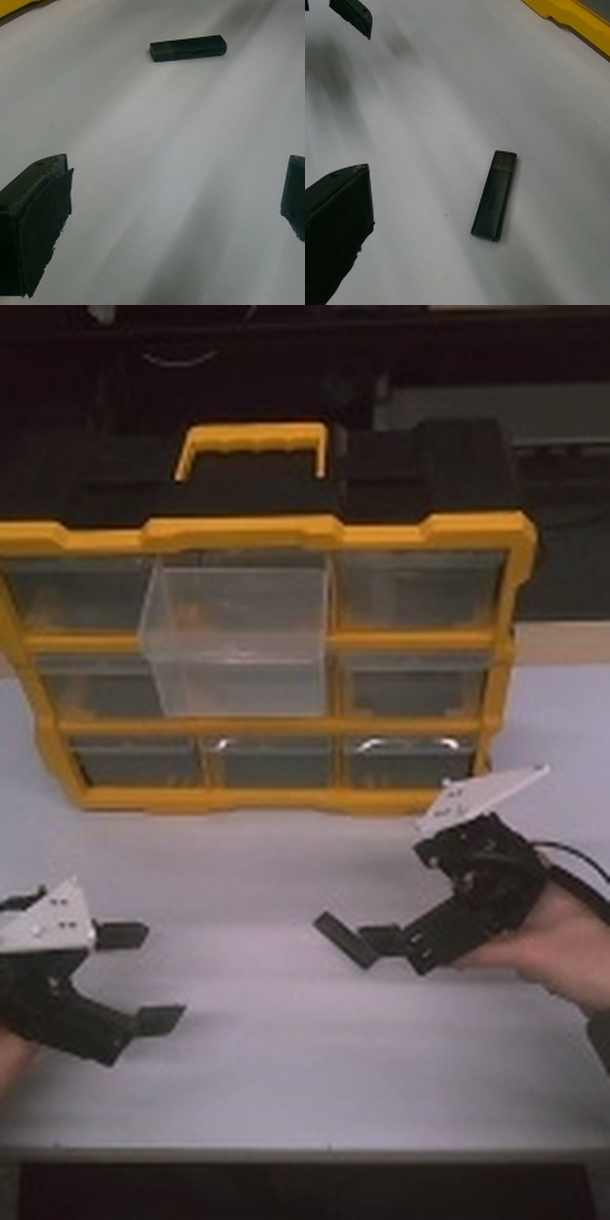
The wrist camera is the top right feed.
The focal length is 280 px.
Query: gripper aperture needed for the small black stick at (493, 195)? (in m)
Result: 0.016 m
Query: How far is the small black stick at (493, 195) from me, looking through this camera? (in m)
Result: 0.180 m
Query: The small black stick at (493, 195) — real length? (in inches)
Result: 2.5 in
